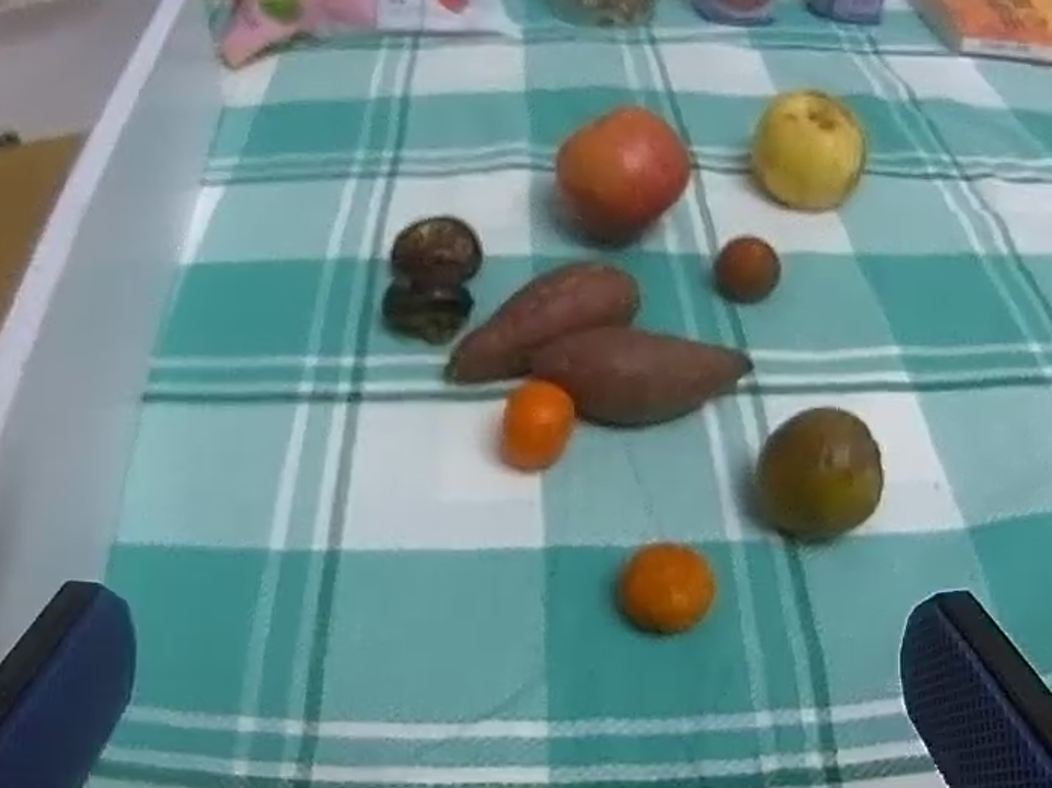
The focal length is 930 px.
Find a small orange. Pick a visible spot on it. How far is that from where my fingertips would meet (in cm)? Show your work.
Where the fingertips would meet: at (510, 571), depth: about 13.1 cm
Small orange: at (665, 588), depth: about 30.1 cm
Ahead = object depth - fingertip depth = 30.1 - 13.1 = 17.0 cm
Right of the fingertips: about 5.1 cm
Down from the fingertips: about 5.2 cm
Straight-line distance = sqrt(ahead^2 + right^2 + down^2) = sqrt(17.0^2 + 5.1^2 + 5.2^2) = 18.5 cm
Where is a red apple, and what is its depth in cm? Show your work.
Position in the image: (623, 171)
Edge pixels: (566, 217), (674, 128)
Size in pixels = sqrt((674 - 566)^2 + (217 - 128)^2) = 140 px
Actual size: about 6.9 cm
Depth = focal length * actual size / size in pixels = 930 * 6.9 / 140 = 45.8 cm
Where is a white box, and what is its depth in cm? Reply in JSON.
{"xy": [27, 297], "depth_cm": 29.7}
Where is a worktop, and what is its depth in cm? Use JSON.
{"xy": [1051, 476], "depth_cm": 35.0}
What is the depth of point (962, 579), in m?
0.317
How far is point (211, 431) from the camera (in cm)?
38.4
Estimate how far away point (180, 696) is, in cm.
29.1
